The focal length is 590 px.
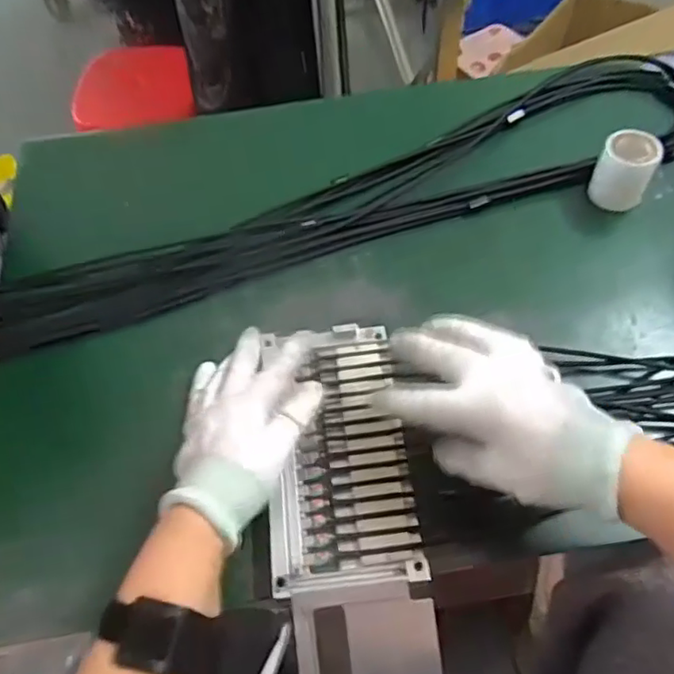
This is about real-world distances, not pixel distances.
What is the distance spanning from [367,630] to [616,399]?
0.811 feet

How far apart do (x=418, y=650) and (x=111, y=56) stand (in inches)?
54.69

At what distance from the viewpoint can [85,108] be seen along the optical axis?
1325 mm

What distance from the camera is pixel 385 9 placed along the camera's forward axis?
164.9 centimetres

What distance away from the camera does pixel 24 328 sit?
488 mm

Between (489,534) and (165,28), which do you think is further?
(165,28)

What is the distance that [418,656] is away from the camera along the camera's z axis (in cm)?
34.8

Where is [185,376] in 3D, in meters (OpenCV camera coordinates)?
(-0.122, 0.033, 0.474)

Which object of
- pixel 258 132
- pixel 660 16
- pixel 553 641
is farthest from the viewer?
pixel 660 16

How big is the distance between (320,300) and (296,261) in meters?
0.052

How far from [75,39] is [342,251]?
7.511ft

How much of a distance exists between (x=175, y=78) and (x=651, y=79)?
112.9 centimetres

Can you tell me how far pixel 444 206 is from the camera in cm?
55.3

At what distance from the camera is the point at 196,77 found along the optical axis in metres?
1.104

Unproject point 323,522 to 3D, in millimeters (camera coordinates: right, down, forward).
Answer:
(-9, 127, 390)

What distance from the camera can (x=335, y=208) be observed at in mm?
567

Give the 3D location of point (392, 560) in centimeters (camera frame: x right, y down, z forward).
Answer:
(3.6, 14.5, 36.8)

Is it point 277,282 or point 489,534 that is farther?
point 277,282

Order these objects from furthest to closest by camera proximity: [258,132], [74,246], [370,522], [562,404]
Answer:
[258,132] > [74,246] > [370,522] > [562,404]

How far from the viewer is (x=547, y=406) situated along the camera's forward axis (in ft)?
1.055

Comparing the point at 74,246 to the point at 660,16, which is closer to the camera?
the point at 74,246

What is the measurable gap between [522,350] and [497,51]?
1539mm

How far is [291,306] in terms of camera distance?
0.506m
